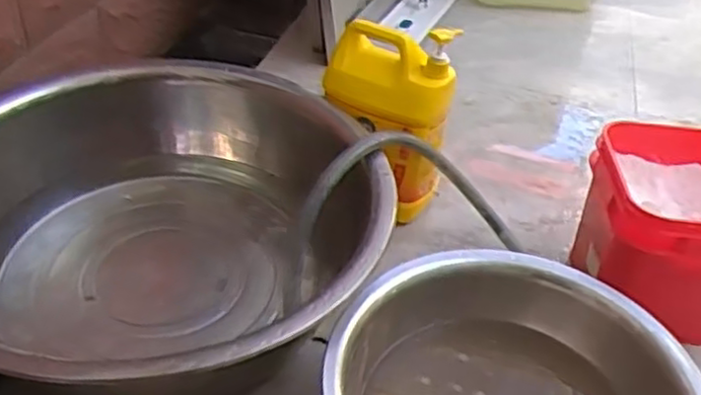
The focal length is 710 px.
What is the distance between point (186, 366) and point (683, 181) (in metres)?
0.77

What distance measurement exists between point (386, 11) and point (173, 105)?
3.073ft

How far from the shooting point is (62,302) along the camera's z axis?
37.43 inches

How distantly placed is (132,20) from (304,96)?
488 mm

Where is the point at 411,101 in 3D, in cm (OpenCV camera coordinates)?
(8.6, -13.5, 100.4)

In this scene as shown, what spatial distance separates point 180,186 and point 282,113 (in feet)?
0.59

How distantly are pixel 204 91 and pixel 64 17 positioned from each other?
1.221 feet

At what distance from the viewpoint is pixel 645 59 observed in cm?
165.8

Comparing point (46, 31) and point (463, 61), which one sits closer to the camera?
point (46, 31)

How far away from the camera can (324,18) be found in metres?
1.47

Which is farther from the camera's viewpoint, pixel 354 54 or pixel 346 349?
pixel 354 54

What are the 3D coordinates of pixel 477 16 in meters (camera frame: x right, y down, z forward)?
(0.346, -0.492, 1.943)

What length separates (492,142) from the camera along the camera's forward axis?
136.1 centimetres

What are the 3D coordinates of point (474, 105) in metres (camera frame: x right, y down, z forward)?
(0.248, -0.184, 1.423)

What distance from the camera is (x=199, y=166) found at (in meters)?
1.01

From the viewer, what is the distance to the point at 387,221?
0.88 metres

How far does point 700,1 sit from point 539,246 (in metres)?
1.32

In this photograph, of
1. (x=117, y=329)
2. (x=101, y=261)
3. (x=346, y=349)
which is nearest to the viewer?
(x=346, y=349)

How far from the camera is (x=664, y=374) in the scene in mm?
763

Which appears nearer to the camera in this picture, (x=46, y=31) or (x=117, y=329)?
(x=117, y=329)

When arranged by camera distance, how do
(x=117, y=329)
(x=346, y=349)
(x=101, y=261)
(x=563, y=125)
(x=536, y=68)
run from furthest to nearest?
1. (x=536, y=68)
2. (x=563, y=125)
3. (x=101, y=261)
4. (x=117, y=329)
5. (x=346, y=349)

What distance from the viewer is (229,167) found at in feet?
3.26

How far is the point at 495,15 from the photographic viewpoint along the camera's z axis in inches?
76.44
